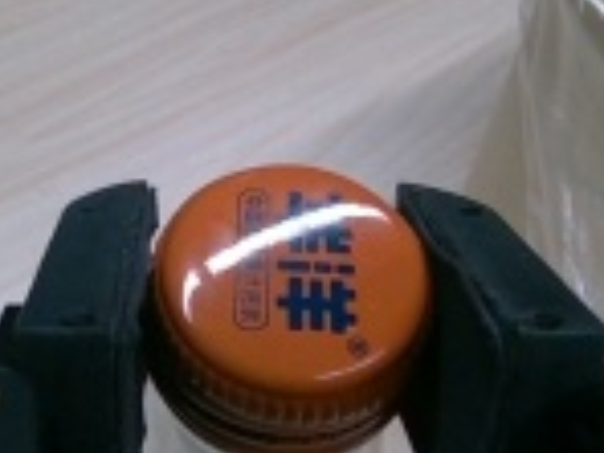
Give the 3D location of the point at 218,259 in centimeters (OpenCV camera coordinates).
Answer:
(-0.9, 0.3, 9.1)

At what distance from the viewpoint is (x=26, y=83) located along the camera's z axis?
14.38 inches

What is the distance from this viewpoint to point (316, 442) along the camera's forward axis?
0.288 feet

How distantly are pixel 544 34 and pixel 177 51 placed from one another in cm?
19.9

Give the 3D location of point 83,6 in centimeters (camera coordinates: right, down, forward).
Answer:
(-10.1, -10.1, 39.6)

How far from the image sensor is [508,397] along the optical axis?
0.258 ft

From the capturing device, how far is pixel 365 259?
92mm

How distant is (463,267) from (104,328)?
3.6 cm

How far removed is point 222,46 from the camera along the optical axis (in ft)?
1.286

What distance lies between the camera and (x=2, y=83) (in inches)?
14.32

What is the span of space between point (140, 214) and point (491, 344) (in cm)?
4.0

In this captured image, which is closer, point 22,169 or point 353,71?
point 22,169

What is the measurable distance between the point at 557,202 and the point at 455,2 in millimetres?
216

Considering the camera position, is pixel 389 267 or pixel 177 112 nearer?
pixel 389 267

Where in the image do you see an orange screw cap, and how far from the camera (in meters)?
(287, 275), 0.090 meters

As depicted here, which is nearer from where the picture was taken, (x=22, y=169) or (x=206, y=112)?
(x=22, y=169)

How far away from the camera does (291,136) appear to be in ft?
1.205

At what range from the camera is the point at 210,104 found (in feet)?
1.222
